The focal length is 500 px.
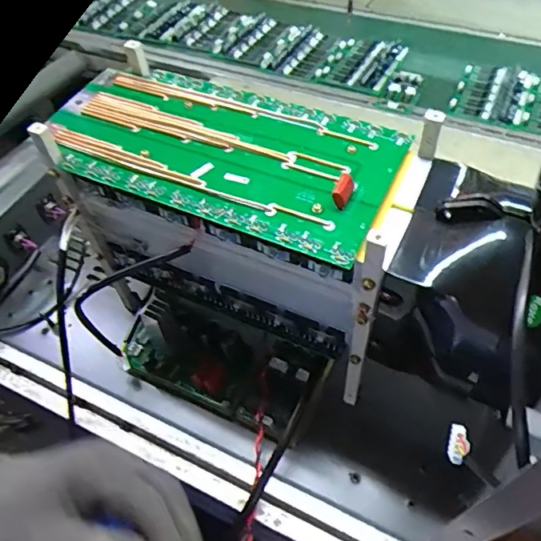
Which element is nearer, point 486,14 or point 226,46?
point 226,46

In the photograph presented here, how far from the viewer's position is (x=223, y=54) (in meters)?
0.927

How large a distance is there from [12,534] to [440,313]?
0.290 meters

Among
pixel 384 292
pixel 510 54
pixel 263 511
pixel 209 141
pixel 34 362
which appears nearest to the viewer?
pixel 384 292

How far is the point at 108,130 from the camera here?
421mm

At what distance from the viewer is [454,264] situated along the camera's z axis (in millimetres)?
340

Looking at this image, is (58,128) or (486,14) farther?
(486,14)

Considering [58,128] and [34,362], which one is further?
[34,362]

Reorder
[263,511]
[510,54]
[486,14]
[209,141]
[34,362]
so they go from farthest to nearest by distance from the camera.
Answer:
[486,14] → [510,54] → [34,362] → [263,511] → [209,141]

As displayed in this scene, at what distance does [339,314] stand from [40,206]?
0.409 m

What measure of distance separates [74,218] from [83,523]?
10.50 inches

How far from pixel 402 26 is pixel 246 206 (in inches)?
31.06

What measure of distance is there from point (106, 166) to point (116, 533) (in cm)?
25.3

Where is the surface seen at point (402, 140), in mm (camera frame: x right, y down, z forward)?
(104, -102, 394)

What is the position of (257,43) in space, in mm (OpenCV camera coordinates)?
(-25, -433, 963)

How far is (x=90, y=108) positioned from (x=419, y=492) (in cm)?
44.2

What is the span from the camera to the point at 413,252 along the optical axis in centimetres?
34.1

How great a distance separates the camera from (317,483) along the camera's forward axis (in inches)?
18.63

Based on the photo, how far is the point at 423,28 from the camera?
949mm

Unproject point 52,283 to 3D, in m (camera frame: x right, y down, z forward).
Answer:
(-0.263, 0.016, 0.607)

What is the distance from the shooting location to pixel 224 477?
471 millimetres

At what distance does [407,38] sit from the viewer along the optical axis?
0.955 m

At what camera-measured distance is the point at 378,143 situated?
395 millimetres
